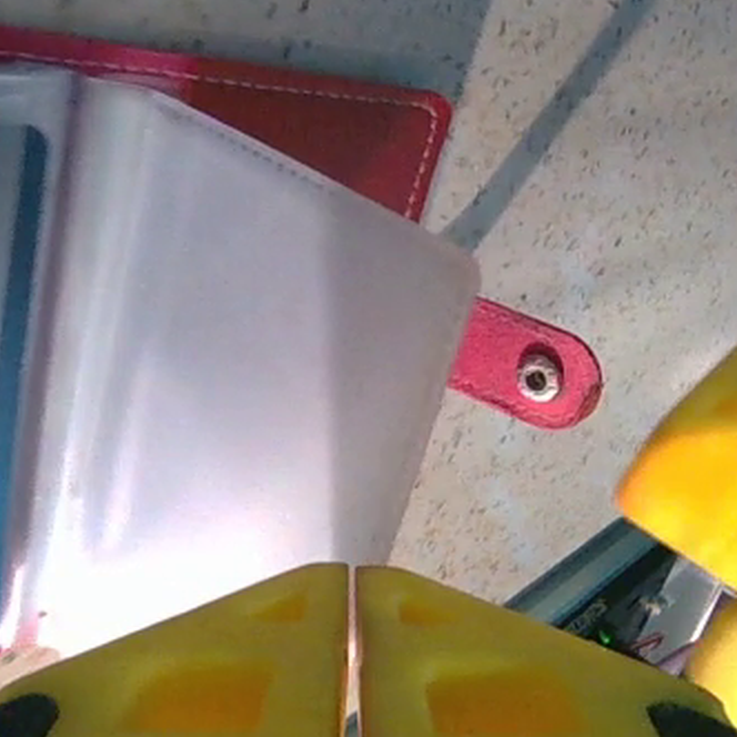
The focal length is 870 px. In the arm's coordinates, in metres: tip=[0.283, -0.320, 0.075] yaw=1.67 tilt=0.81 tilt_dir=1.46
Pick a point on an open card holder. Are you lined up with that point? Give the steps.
Open card holder: pixel (298, 125)
Going straight down, the gripper lands at: (176, 458)
Error right in the picture ≈ 0.049 m
Error up in the picture ≈ 0.021 m
Picture right, in the arm's axes = (cos(yaw), sin(yaw)) = (cos(1.67), sin(1.67)) = (-0.099, 0.995)
Picture up, in the arm's axes = (-sin(yaw), cos(yaw)) = (-0.995, -0.099)
Move = error right × picture right + error up × picture up = 0.049 × (-0.099, 0.995) + 0.021 × (-0.995, -0.099) = (-0.026, 0.047) m
New position = tip + move = (0.283, -0.320) + (-0.026, 0.047) = (0.257, -0.273) m
Length of the move = √((-0.026)² + 0.047²) = 0.054 m
Lined up (within 0.02 m)? 0.054 ≥ 0.02, so no
